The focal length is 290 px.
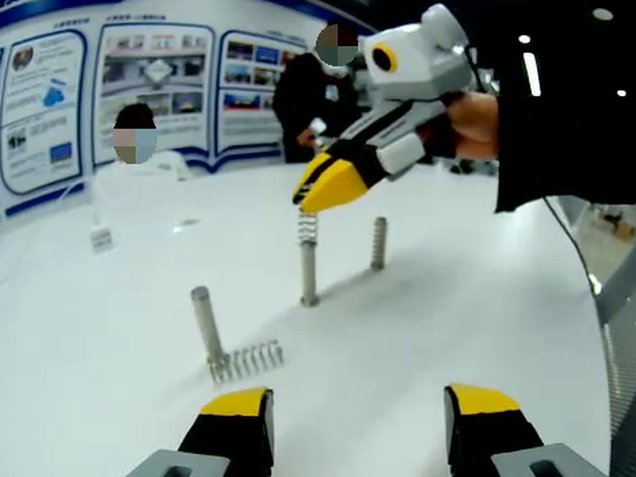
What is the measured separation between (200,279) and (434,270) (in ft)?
0.863

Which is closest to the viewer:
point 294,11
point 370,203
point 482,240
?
point 482,240

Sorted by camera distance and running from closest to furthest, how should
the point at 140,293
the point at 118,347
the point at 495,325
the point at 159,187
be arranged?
the point at 118,347 < the point at 495,325 < the point at 140,293 < the point at 159,187

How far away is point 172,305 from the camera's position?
24.1cm

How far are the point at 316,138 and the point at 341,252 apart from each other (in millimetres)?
1210

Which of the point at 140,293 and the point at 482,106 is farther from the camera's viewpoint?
the point at 140,293

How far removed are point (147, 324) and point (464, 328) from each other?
0.273 m

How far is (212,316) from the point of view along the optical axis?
0.540 feet

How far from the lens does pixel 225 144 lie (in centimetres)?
220.9

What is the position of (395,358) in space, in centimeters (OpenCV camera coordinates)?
(5.3, 8.4, 18.3)

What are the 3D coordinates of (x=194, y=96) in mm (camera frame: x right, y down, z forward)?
(-973, -1085, 1876)

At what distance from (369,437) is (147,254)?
14.16 inches

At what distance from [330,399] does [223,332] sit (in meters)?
0.103

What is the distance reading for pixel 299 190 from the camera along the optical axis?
0.226 m

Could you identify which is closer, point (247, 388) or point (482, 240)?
point (247, 388)

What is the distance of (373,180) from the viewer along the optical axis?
0.201 m

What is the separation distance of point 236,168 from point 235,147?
18.8 cm

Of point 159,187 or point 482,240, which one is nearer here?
point 482,240

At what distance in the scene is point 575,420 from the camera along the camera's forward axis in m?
0.098

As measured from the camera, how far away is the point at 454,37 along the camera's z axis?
0.522ft

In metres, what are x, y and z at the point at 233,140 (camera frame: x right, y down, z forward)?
(-0.717, -0.822, 2.245)

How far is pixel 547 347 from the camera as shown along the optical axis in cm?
17.0

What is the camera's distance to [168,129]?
71.83 inches
